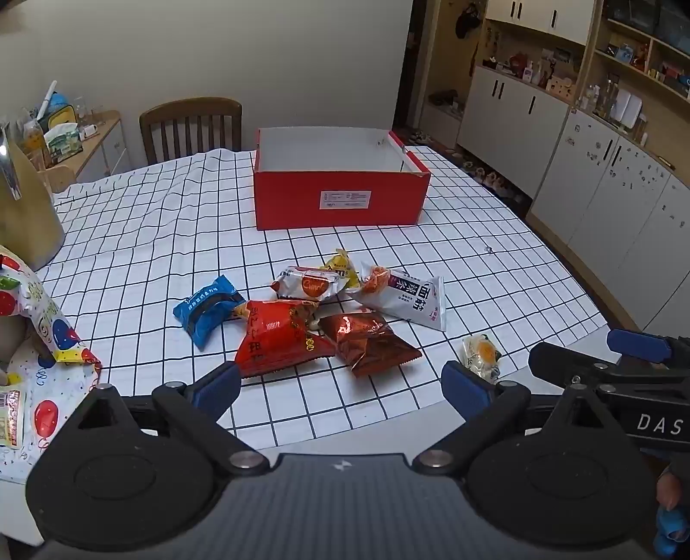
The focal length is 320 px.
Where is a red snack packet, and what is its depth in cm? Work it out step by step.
Pixel: (279, 341)
Endpoints: (270, 301), (287, 366)
Apparent size = √((287 - 270)² + (366 - 301)²) = 67 px
Actual size ≈ 6.8 cm
Depth = focal length × actual size / apparent size = 320 × 6.8 / 67 = 32.5 cm
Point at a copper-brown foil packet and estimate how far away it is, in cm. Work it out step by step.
Pixel: (367, 345)
Endpoints: (343, 360), (387, 324)
Apparent size = √((387 - 343)² + (360 - 324)²) = 57 px
Actual size ≈ 5.9 cm
Depth = focal length × actual size / apparent size = 320 × 5.9 / 57 = 33.1 cm
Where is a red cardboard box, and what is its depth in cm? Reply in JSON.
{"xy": [315, 175], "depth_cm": 44.7}
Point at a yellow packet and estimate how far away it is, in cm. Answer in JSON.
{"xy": [339, 263], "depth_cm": 41.7}
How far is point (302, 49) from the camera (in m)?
1.065
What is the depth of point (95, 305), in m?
0.363
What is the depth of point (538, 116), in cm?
171.2
